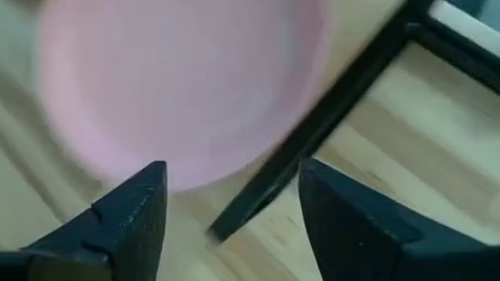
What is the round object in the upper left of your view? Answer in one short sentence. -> It is a pink plate.
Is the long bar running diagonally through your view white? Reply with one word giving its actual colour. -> Black
If the gripper moves 20 centimetres in the direction it points, is it still short of the pink plate near [182, 34], or not? (yes/no) -> no
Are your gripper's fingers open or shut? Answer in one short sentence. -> My gripper's fingers are open.
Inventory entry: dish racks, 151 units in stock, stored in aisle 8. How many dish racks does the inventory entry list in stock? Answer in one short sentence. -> The entry lists 151 units in stock.
